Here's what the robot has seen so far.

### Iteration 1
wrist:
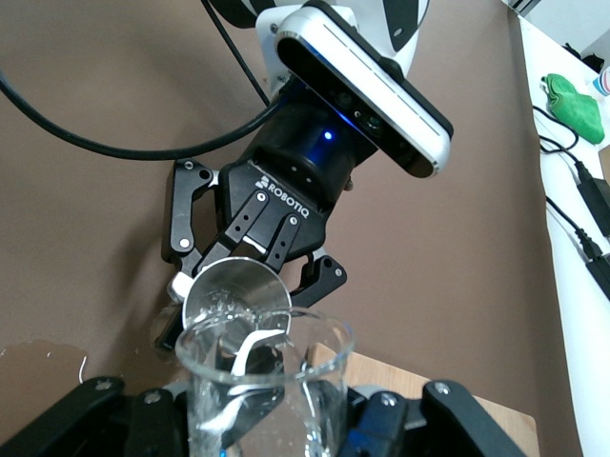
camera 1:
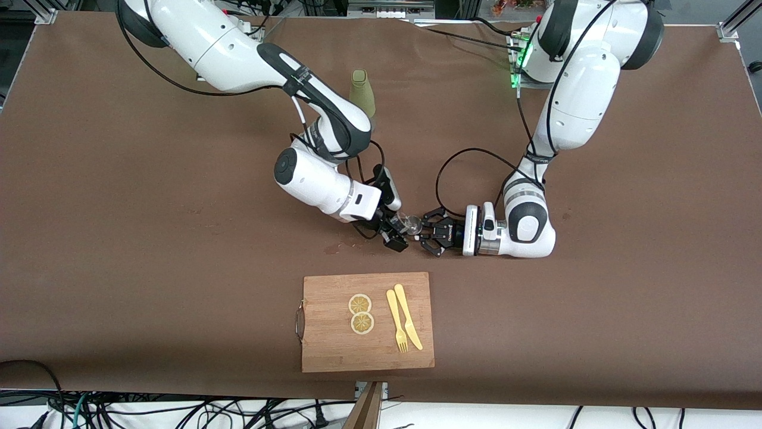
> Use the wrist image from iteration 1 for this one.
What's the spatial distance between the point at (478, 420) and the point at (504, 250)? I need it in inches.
17.5
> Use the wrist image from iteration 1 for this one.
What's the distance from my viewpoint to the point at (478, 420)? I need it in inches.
3.7

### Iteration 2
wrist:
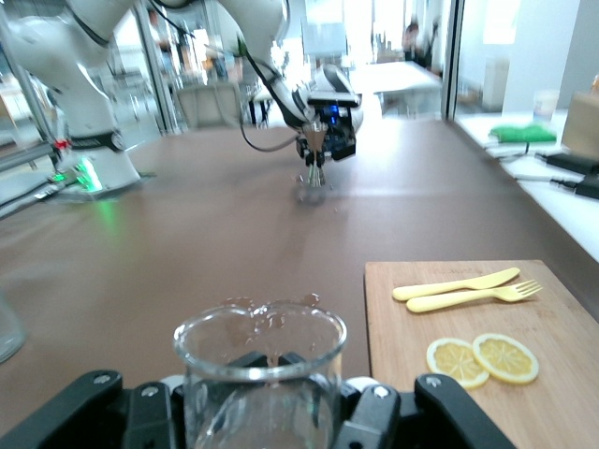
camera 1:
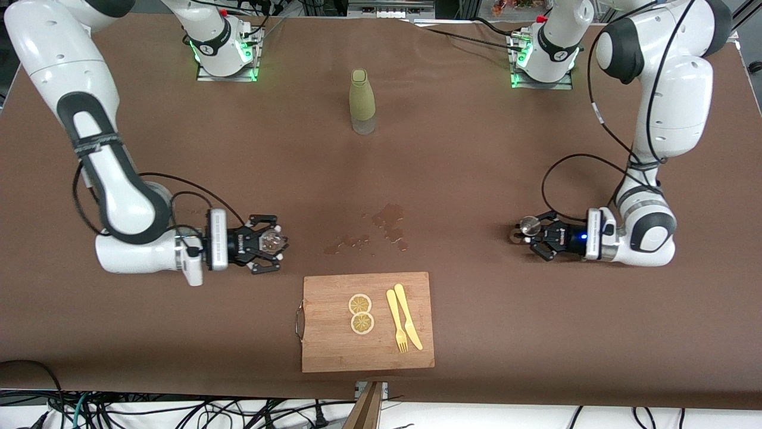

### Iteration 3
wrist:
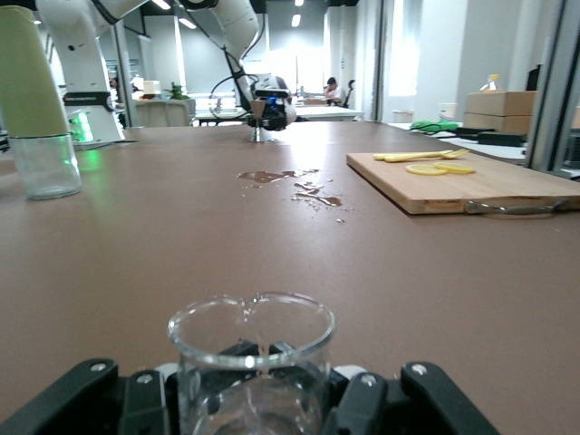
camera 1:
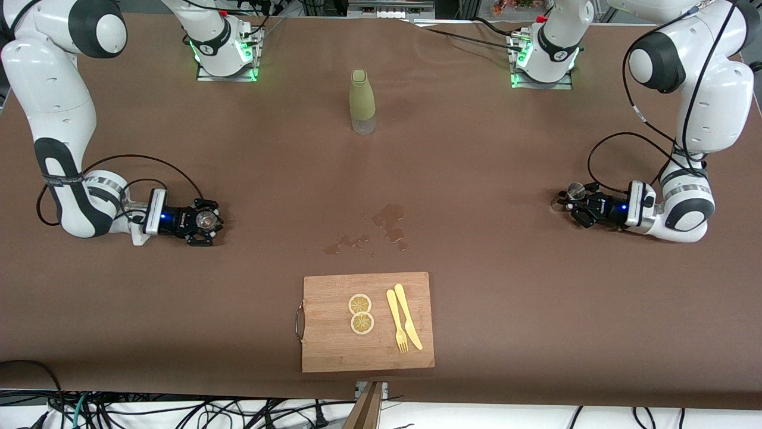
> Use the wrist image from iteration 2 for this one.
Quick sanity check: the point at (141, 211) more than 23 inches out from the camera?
yes
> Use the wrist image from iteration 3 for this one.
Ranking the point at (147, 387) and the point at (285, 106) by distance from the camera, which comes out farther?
point at (285, 106)
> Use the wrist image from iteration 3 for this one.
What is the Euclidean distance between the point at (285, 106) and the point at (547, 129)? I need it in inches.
24.7
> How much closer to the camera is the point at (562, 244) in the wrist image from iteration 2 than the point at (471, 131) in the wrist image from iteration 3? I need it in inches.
20.6
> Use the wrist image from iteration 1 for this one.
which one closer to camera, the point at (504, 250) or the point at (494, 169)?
point at (504, 250)
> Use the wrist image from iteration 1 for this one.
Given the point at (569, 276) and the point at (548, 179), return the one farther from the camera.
point at (548, 179)
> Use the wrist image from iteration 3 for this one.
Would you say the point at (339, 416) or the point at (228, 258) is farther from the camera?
point at (228, 258)
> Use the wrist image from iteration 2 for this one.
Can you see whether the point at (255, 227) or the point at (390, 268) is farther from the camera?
point at (255, 227)
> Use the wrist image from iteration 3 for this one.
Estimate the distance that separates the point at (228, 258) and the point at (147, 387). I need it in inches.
7.2
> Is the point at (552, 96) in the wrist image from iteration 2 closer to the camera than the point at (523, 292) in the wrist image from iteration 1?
no
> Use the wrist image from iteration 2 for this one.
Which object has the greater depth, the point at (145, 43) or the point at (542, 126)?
point at (145, 43)
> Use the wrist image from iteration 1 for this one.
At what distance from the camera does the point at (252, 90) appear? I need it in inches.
16.3
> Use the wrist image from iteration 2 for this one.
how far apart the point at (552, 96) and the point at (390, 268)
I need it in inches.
42.4
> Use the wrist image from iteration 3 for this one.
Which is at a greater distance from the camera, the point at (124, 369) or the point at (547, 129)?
point at (547, 129)
